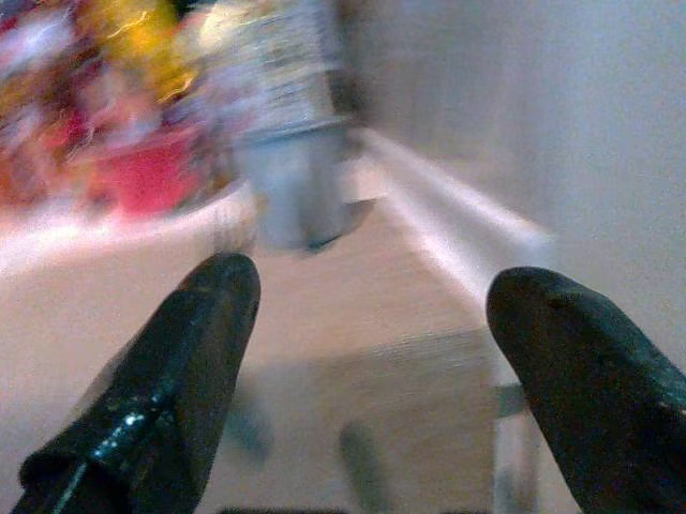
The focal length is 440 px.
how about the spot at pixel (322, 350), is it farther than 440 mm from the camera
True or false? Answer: false
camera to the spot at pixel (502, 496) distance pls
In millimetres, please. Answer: 230 mm
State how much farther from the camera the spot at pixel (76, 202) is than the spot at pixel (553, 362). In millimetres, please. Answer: 428 mm
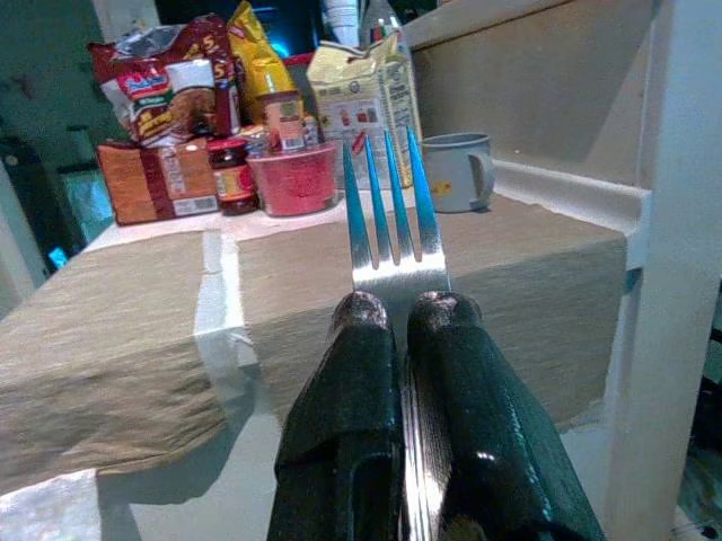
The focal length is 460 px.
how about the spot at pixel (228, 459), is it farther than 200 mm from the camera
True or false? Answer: true
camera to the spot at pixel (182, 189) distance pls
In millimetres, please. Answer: 683 mm
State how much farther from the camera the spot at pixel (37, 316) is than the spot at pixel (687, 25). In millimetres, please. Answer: 52 mm
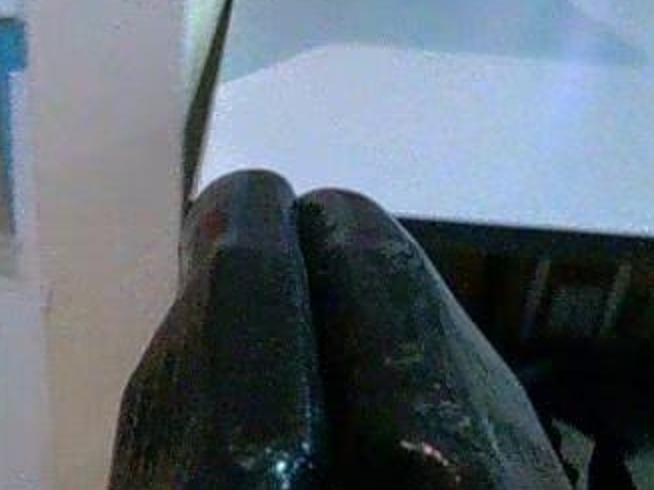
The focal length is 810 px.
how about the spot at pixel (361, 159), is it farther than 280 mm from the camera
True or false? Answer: true
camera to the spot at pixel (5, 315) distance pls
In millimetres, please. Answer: 545 mm
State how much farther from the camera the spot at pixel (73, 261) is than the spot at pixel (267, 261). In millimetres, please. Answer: 441 mm
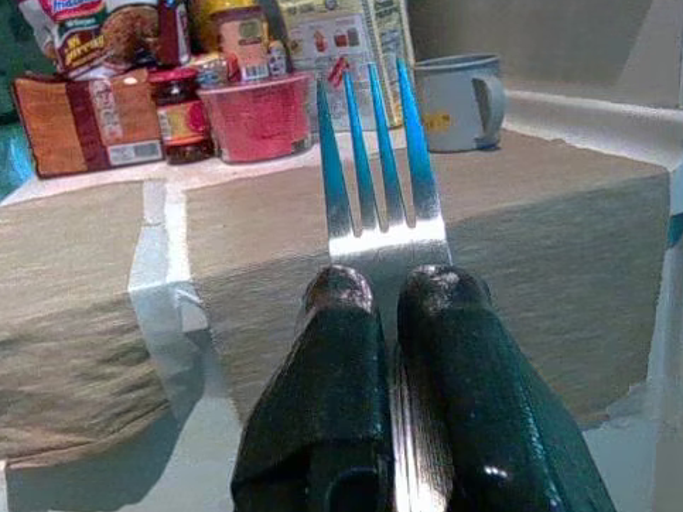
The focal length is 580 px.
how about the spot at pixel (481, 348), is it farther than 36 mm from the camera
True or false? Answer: true
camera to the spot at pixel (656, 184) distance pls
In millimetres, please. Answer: 390 mm
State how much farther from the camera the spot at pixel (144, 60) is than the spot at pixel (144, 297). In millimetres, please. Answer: 352 mm
